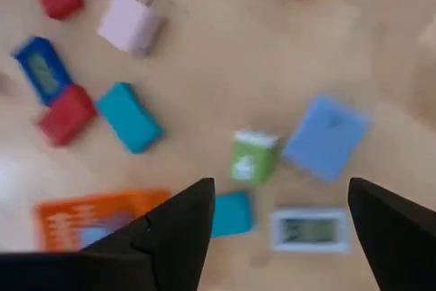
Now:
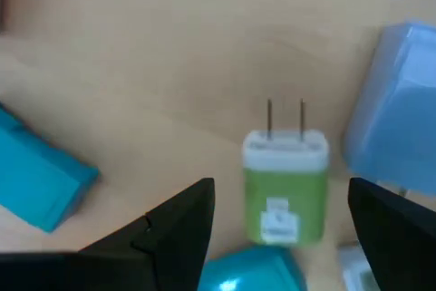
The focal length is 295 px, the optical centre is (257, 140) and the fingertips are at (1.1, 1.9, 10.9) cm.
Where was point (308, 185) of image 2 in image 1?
[261, 152]
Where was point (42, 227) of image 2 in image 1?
[132, 149]
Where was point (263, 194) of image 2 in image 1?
[239, 153]
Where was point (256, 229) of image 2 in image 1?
[232, 170]
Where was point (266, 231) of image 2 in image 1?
[237, 171]
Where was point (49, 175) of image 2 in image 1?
[143, 124]
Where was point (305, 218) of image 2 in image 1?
[258, 166]
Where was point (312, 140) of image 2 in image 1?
[269, 135]
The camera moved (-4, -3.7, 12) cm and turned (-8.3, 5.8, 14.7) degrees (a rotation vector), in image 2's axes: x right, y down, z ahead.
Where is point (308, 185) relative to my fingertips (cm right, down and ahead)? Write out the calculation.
In image 1: (261, 152)
Lens distortion: small
Without the rotation = (261, 152) rotated by (8.3, -5.8, -14.7) degrees = (229, 112)
Parallax in x = 229 - 308 = -79 px
Pixels from centre = 229 - 257 = -28 px
Depth = (focal length * move right - pixels from centre * move ahead) / parallax = (295 * (-4) - (-28) * 12) / (-79) = (-1180 - (-336)) / (-79) = -844 / (-79) = 10.7 cm
Right of the camera = (x - centre x) * depth / focal length = (308 - 257) * 10.7 / 295 = 1.8 cm
Down from the camera = (y - centre y) * depth / focal length = (185 - 140) * 10.7 / 295 = 1.6 cm
Offset = (right, down, depth) - fingertips = (1.8, 1.6, 10.7) - (1.1, 1.9, 10.9) = (0.7, -0.3, -0.2) cm
Is that point where the fingertips would close? yes
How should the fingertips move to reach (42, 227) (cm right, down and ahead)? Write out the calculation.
In image 1: (132, 149)
Lens distortion: small
Without the rotation = (132, 149) rotated by (8.3, -5.8, -14.7) degrees = (97, 143)
Parallax in y = 143 - 227 = -84 px
Pixels from centre = 143 - 140 = 3 px
Depth = (focal length * move down - pixels from centre * move ahead) / parallax = (295 * (-3.7) - 3 * 12) / (-84) = (-1091.5 - 36) / (-84) = -1127.5 / (-84) = 13.4 cm
Right of the camera ≈ -9.9 cm
Down from the camera ≈ 4.0 cm
Offset = (right, down, depth) - fingertips = (-9.9, 4.0, 13.4) - (1.1, 1.9, 10.9) = (-11.0, 2.1, 2.5) cm
Is that point where the fingertips would close? no
